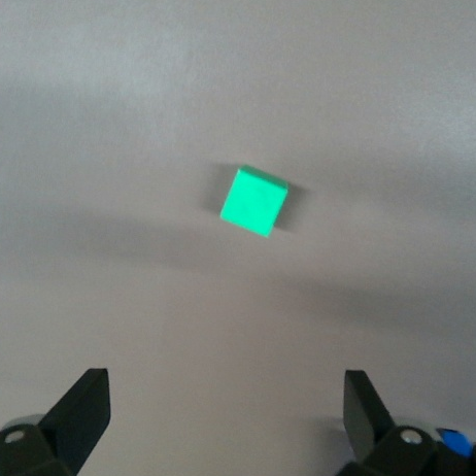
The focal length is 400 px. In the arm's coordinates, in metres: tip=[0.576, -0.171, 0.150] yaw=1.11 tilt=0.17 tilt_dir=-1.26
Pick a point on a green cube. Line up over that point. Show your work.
Green cube: at (253, 201)
Where the gripper would land: (263, 281)
Gap right in the picture ≈ -0.001 m
Gap up in the picture ≈ 0.068 m
Picture right, in the arm's axes = (cos(yaw), sin(yaw)) = (cos(1.11), sin(1.11)) = (0.445, 0.896)
Picture up, in the arm's axes = (-sin(yaw), cos(yaw)) = (-0.896, 0.445)
Move = gap right × picture right + gap up × picture up = -0.001 × (0.445, 0.896) + 0.068 × (-0.896, 0.445) = (-0.061, 0.029) m
Goal = tip + move = (0.576, -0.171) + (-0.061, 0.029) = (0.515, -0.142) m
Distance to move = √((-0.061)² + 0.029²) = 0.068 m
Lined up before moving (within 0.02 m)? 0.068 ≥ 0.02, so no
